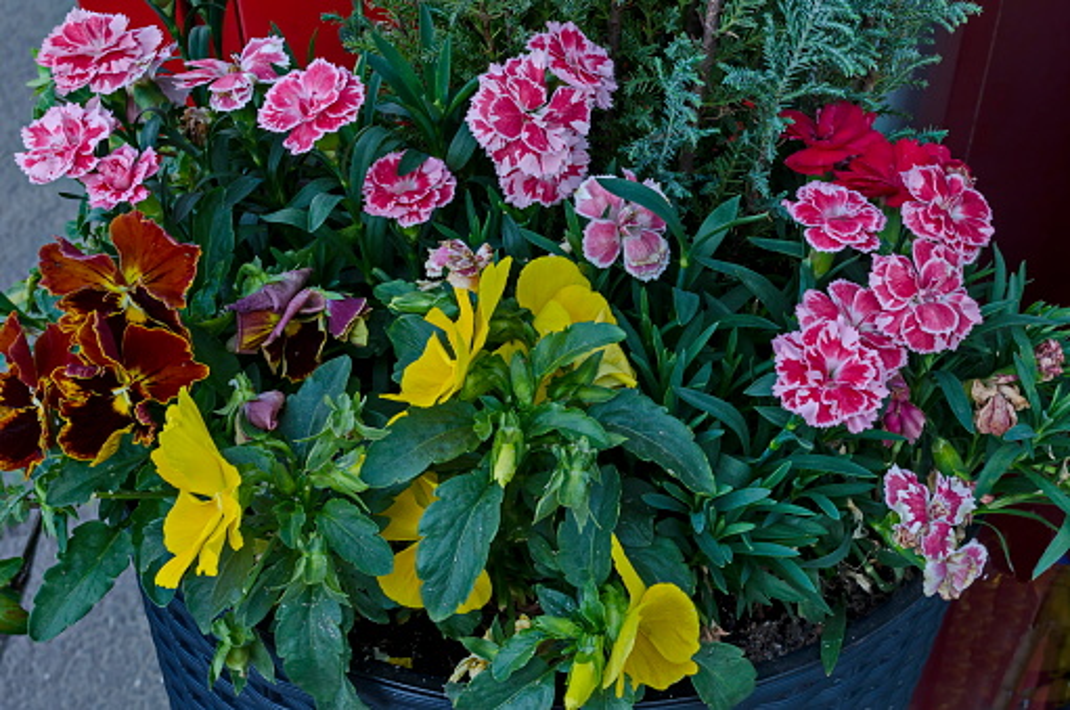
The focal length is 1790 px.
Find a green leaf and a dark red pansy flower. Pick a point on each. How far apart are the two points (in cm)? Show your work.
Green leaf: pixel (457, 541), depth ≈ 58.6 cm
Dark red pansy flower: pixel (122, 279), depth ≈ 63.5 cm
Gap in the image plane ≈ 14.9 cm
Depth gap = 63.5 − 58.6 = 4.9 cm
Total distance = √(gap in the image plane² + depth gap²) = √(14.9² + 4.9²) = 15.7 cm
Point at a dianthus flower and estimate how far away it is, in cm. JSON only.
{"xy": [99, 53], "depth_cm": 70.2}
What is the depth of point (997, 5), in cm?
84.8
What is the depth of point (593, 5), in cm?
75.7
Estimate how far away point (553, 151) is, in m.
0.681
